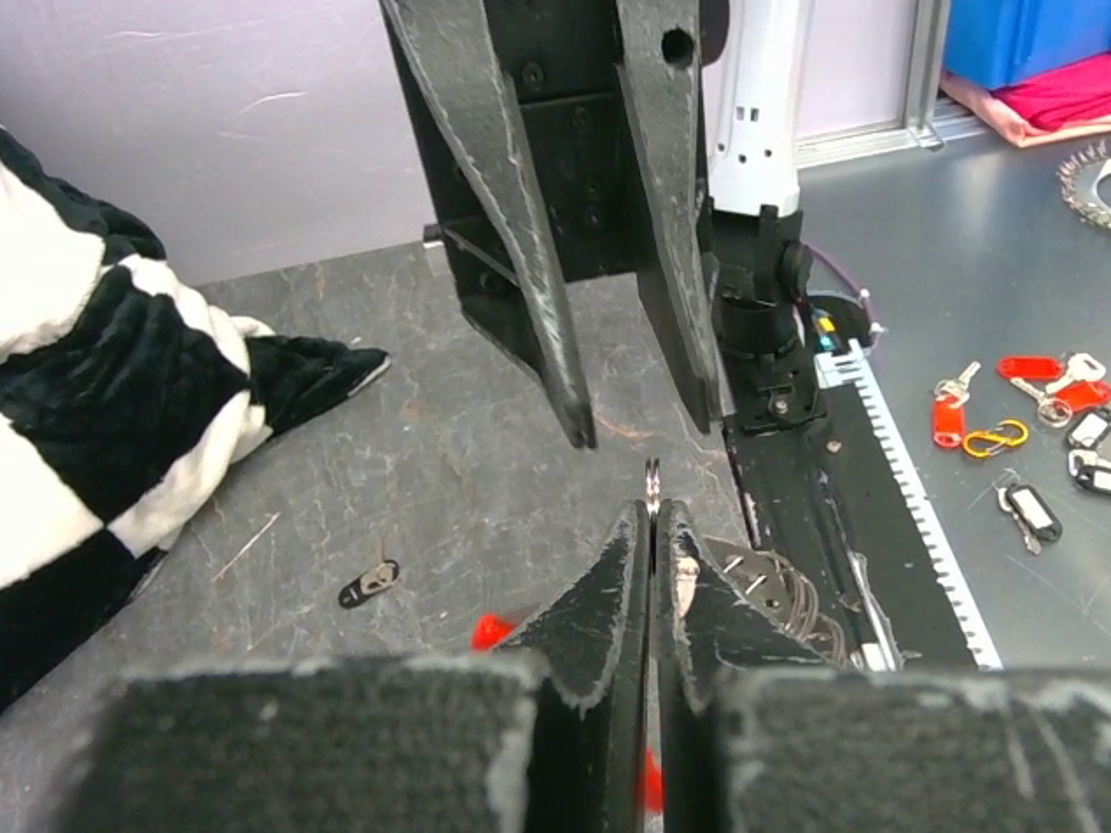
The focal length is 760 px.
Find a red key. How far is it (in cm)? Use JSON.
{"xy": [1019, 366], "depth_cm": 60.9}
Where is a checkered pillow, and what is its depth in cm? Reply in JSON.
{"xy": [97, 389], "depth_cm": 52.5}
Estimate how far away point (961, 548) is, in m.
0.517
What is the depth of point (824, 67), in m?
0.800
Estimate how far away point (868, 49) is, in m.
0.791
